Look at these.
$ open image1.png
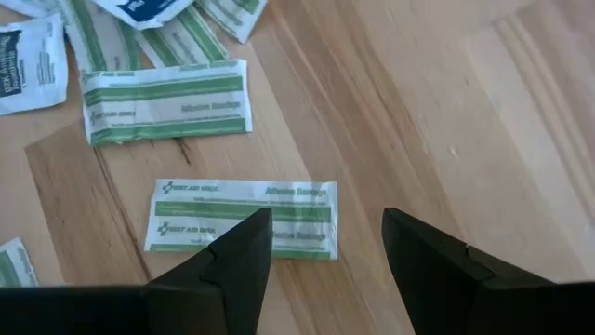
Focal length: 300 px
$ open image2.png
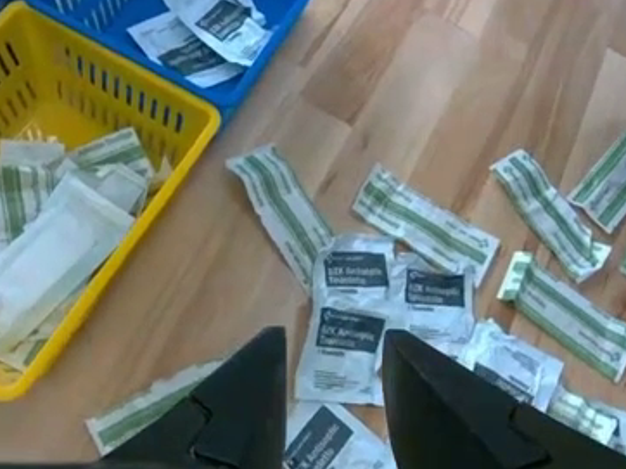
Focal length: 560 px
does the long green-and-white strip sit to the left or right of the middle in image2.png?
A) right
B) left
A) right
